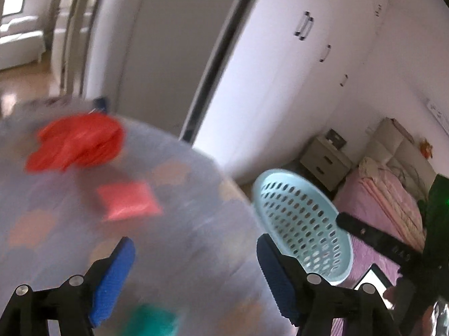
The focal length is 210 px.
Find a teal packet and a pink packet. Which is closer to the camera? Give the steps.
Teal packet: at (149, 332), depth ≈ 12.3 cm
Pink packet: at (128, 201), depth ≈ 19.1 cm
Compare the depths: 12.3 < 19.1
Answer: teal packet
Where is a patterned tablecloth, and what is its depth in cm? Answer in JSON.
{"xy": [29, 232], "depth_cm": 14.5}
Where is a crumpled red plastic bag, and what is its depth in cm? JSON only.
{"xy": [80, 142], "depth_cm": 19.0}
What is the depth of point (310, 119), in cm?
144.6
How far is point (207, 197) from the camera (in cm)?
26.0
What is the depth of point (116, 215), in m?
0.195
